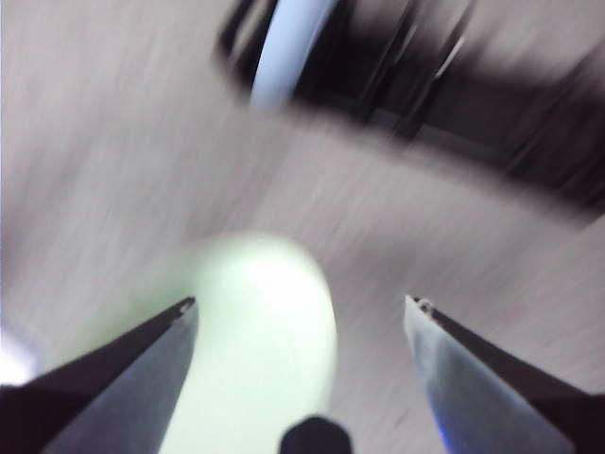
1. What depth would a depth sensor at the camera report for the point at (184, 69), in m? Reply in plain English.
That's 0.539 m.
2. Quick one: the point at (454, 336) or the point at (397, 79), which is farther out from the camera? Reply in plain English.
The point at (397, 79) sits farther back.
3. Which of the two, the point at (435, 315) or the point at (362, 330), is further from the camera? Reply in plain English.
The point at (362, 330) lies farther out.
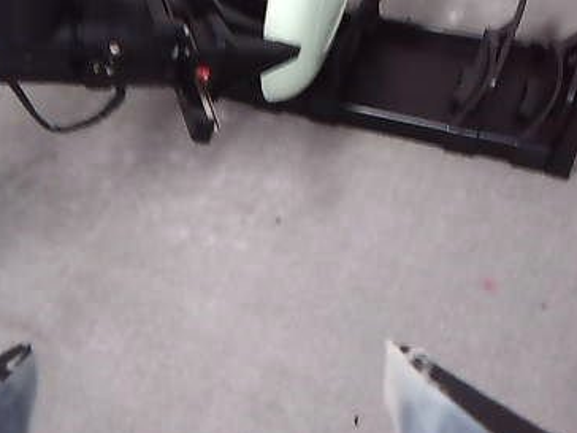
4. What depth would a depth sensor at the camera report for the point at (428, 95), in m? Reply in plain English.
That's 0.594 m.
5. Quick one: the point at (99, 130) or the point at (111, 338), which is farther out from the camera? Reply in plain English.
The point at (99, 130) sits farther back.
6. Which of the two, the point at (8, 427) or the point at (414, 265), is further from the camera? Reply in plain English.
The point at (414, 265) lies farther out.
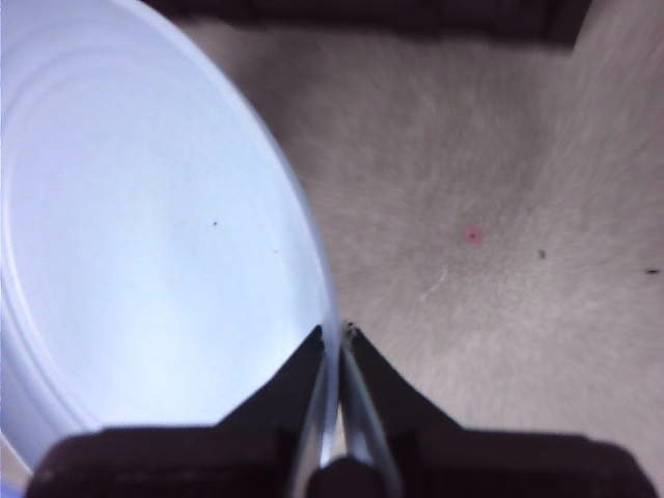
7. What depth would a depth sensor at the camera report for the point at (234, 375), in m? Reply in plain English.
That's 0.170 m.
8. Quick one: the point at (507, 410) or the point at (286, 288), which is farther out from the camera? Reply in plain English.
The point at (507, 410) sits farther back.
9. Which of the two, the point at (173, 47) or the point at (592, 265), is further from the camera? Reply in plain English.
The point at (592, 265) lies farther out.
